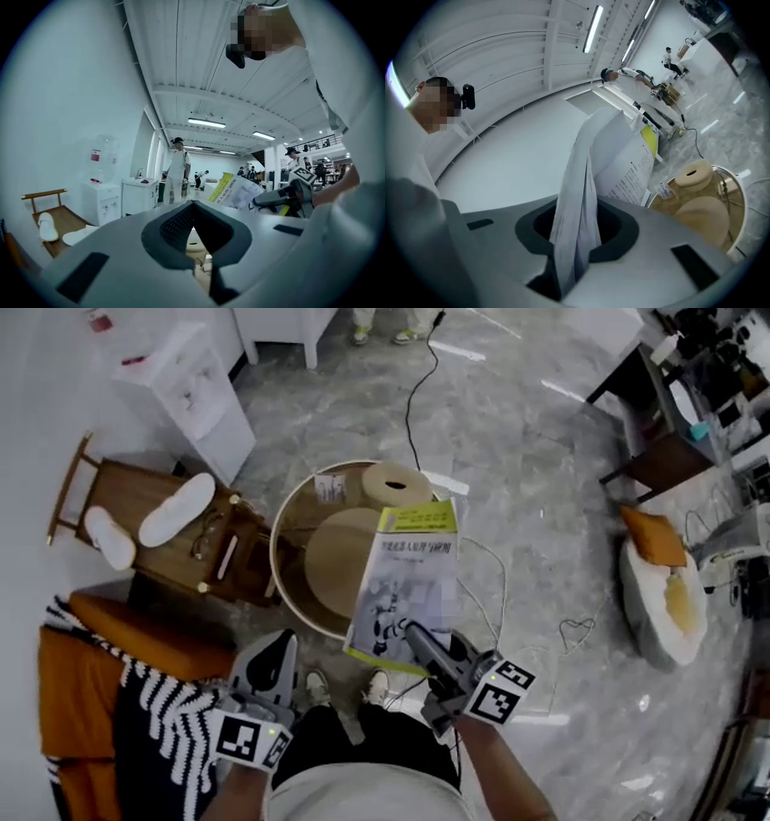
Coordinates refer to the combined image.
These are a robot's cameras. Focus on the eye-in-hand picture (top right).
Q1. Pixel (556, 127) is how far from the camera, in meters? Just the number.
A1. 1.636

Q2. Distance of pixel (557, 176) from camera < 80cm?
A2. No.

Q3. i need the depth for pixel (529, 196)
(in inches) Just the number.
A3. 38.0

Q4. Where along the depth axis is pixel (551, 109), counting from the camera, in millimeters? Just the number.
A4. 1871

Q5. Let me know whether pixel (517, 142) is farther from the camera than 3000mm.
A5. No.

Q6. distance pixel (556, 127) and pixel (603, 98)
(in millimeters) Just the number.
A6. 2426

